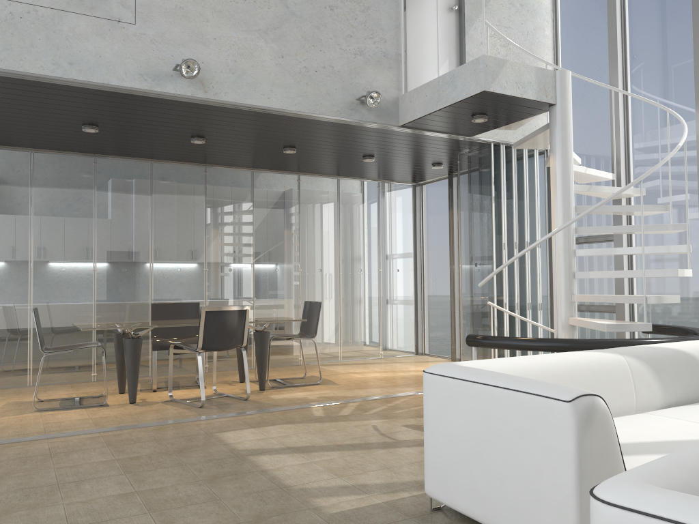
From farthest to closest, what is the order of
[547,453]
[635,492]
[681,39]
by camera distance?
[681,39]
[547,453]
[635,492]

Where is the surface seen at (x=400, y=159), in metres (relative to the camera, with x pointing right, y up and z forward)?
(0.64, 1.30, 7.68)

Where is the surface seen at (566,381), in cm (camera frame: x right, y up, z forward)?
(112, -62, 313)

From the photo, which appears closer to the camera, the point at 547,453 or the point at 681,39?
the point at 547,453

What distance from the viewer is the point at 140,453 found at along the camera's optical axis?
4.03 metres

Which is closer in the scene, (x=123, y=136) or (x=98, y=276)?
(x=123, y=136)

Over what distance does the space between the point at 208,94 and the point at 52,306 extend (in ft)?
11.4

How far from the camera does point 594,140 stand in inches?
266

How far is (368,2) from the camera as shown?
5.96m

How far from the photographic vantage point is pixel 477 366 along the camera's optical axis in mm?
2960

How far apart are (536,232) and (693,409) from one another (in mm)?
3845

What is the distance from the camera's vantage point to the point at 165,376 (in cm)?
752

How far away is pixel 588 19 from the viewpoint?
270 inches

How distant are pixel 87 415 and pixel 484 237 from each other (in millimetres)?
4427

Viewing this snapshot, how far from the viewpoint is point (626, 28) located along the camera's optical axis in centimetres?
642

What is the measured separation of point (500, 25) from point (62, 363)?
6.32 m

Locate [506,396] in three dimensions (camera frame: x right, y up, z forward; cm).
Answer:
(63, -54, 243)

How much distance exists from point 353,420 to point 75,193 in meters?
4.45

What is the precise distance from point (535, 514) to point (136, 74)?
4.29 meters

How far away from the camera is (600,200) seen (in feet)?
21.9

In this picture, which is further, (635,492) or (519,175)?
(519,175)

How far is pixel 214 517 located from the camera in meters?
2.89

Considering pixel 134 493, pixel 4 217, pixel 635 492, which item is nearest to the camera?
pixel 635 492
